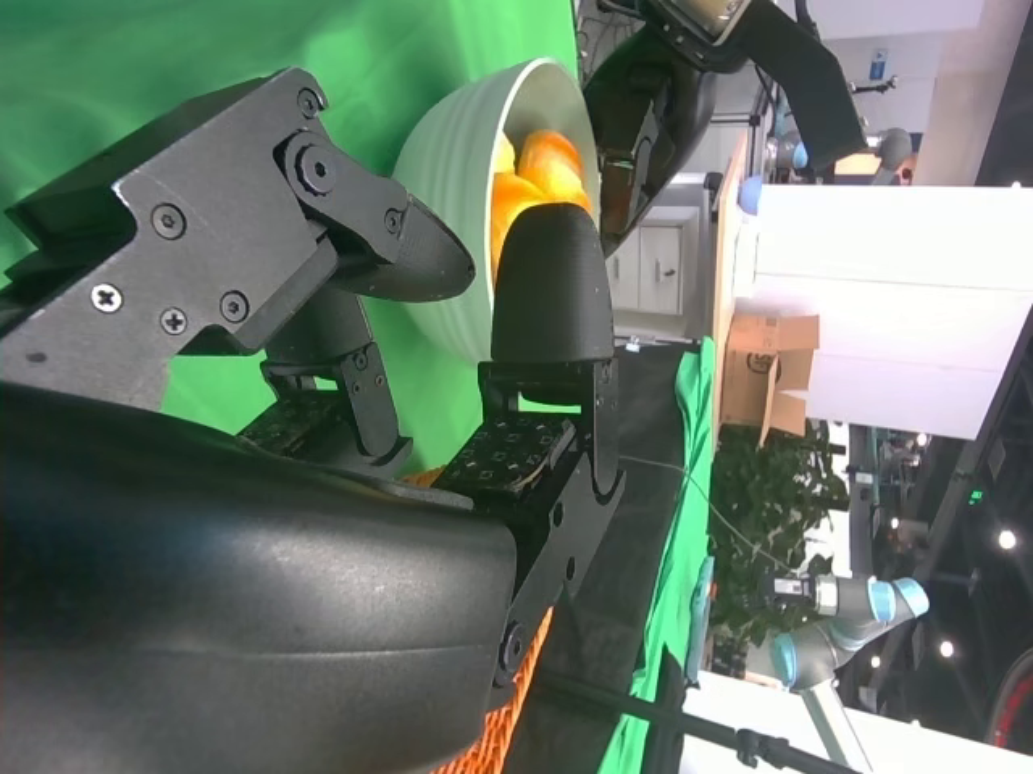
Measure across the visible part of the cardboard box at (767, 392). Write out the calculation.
True size: about 45.8 cm
Endpoints: (764, 441), (774, 319)
Size in the image = sqrt((774 - 764)^2 + (441 - 319)^2) = 122 px
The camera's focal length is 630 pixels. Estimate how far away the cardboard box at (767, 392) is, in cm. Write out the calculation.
Depth = focal length * true size / size in the image = 630 * 45.8 / 122 = 236.5 cm
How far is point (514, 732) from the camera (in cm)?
84.3
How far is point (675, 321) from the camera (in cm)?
223.4
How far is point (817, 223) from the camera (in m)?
2.114
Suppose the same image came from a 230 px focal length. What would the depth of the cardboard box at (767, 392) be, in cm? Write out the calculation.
Depth = focal length * true size / size in the image = 230 * 45.8 / 122 = 86.3 cm
